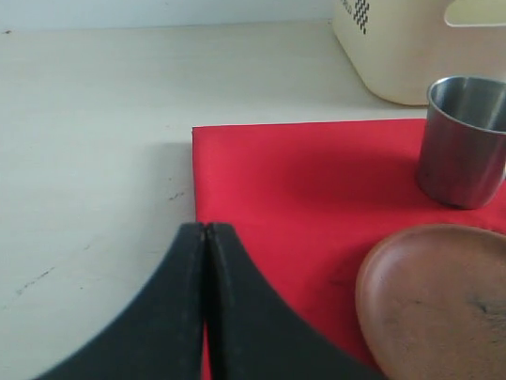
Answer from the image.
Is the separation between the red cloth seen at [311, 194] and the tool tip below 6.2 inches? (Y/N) N
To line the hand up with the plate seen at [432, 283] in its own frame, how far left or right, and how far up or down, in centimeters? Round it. right 14 centimeters, then down 12 centimeters
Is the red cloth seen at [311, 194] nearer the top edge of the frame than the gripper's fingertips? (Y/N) Y
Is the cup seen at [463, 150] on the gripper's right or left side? right
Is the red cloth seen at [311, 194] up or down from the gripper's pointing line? down
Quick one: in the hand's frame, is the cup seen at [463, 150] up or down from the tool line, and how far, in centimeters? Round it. down 5 centimeters
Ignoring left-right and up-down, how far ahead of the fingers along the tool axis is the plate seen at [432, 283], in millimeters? about 139 millimeters
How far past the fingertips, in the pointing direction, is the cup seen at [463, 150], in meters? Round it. about 0.19 meters
